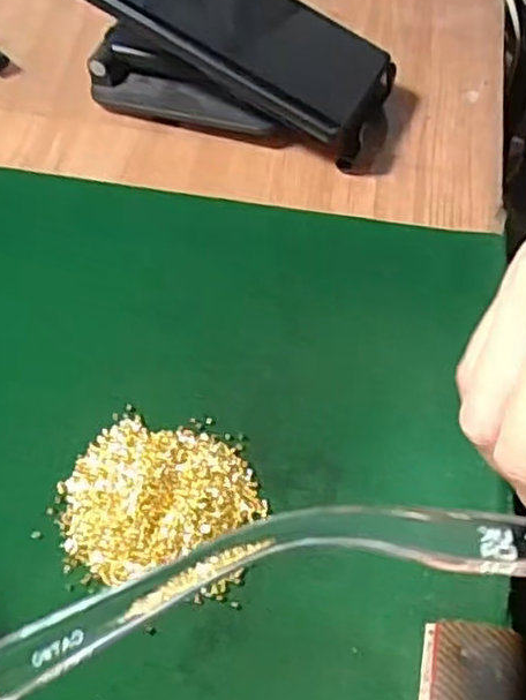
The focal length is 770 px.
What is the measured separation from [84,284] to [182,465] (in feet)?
0.371

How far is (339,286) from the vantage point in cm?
36.2

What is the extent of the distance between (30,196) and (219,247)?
0.100 meters

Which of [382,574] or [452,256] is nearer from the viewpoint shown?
[382,574]

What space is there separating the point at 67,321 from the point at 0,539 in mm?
106

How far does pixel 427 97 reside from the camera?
44.5cm

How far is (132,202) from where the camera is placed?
39.7 cm

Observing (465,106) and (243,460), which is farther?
(465,106)

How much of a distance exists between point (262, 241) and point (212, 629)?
7.44 inches

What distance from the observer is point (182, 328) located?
35.5cm

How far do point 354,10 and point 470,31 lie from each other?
0.073 m

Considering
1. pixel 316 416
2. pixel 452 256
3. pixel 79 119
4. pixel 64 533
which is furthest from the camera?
pixel 79 119

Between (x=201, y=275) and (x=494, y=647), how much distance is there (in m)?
0.212

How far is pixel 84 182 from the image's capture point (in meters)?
0.405

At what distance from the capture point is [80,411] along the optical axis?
328 millimetres

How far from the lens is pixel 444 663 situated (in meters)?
0.257

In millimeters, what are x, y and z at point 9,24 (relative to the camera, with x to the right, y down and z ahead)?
(-148, -189, 489)

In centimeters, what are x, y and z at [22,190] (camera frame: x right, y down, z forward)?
(-11.9, -7.7, 40.4)

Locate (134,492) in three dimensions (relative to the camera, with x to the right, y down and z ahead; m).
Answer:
(-0.048, 0.056, 0.292)

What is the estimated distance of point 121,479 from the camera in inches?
11.70

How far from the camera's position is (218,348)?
1.140 feet

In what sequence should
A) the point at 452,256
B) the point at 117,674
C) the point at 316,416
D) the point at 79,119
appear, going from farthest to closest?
the point at 79,119, the point at 452,256, the point at 316,416, the point at 117,674
